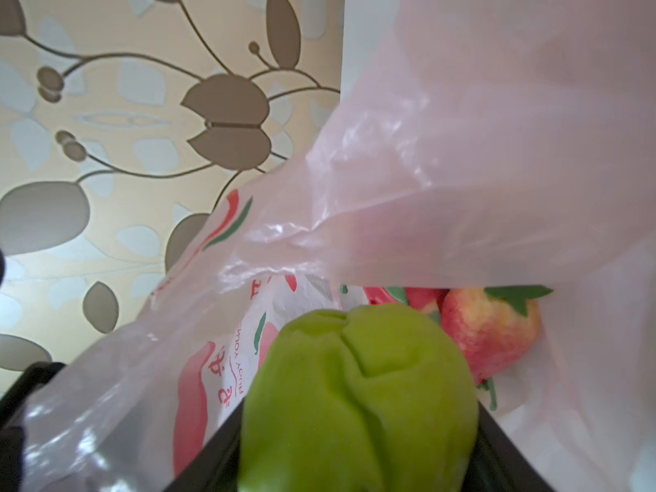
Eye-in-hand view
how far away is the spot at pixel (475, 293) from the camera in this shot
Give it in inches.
Somewhere near 6 in.

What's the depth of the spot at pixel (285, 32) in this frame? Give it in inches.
Its depth is about 19 in.

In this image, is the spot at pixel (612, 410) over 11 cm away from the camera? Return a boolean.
True

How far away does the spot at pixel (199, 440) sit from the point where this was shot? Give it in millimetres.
180 mm or so.

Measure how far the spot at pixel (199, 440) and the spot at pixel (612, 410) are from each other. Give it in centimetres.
About 24 cm, straight-line.

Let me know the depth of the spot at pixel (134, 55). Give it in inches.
Roughly 17 in.

